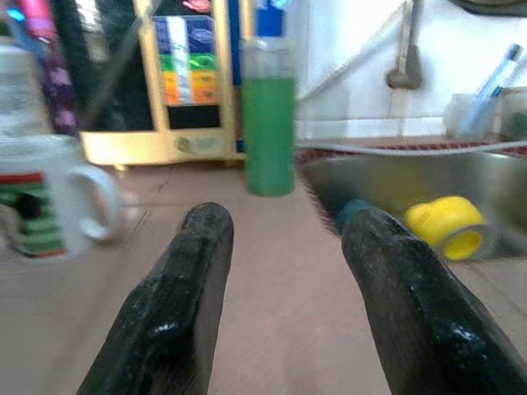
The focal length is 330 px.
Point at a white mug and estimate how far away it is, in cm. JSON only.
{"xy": [50, 222], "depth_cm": 25.6}
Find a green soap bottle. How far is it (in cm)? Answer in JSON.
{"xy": [268, 88], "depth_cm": 33.1}
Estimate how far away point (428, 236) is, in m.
0.492
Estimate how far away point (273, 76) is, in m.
0.326
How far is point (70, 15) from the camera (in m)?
0.367
